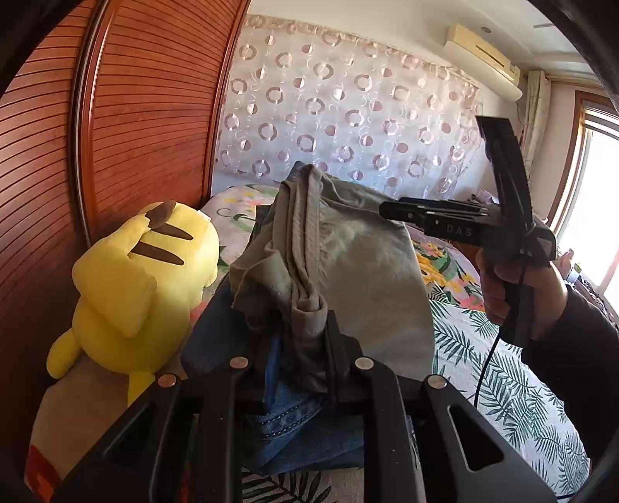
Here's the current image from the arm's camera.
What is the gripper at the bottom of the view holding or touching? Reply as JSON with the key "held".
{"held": "greyish-olive cloth"}
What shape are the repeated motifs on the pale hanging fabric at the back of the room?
Circles, or rings
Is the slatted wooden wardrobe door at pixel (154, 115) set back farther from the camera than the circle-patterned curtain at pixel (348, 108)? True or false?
False.
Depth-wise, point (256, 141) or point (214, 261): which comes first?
point (214, 261)
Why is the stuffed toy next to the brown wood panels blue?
It isn't blue; it's yellow.
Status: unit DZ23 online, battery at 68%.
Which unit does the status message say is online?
The unit reported online is DZ23.
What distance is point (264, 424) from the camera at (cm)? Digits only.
8.5
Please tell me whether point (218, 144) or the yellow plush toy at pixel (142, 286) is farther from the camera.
point (218, 144)
